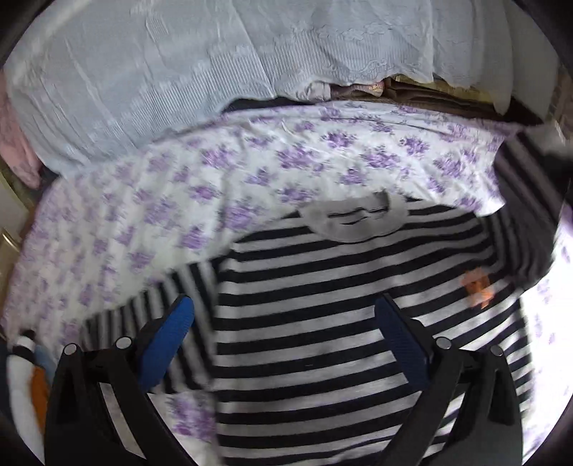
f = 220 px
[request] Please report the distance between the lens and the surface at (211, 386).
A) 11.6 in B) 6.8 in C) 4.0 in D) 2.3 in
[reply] B) 6.8 in
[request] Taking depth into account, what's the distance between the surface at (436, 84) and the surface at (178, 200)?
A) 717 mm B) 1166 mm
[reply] A) 717 mm
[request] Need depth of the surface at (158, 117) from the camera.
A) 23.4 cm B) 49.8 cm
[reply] B) 49.8 cm
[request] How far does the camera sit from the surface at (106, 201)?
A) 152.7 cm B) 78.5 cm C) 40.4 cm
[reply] C) 40.4 cm
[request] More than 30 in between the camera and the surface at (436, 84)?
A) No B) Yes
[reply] A) No
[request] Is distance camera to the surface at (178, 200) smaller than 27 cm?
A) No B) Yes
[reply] A) No
